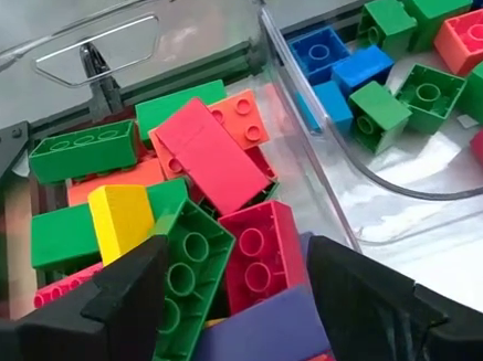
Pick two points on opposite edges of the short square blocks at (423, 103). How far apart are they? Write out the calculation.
Physical size ~ 3.9 cm
Endpoints: (410, 127), (442, 71)
Size in the image = sqrt((442 - 410)**2 + (127 - 71)**2) = 64 px
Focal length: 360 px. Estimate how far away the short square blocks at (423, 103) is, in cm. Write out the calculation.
Distance = focal length * physical size / size in the image = 360 * 3.9 / 64 = 21.9 cm
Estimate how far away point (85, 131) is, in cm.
24.0
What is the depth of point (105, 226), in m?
0.16
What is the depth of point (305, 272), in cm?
16.4
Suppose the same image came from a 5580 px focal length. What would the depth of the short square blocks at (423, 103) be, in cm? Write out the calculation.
Distance = focal length * physical size / size in the image = 5580 * 3.9 / 64 = 340.0 cm
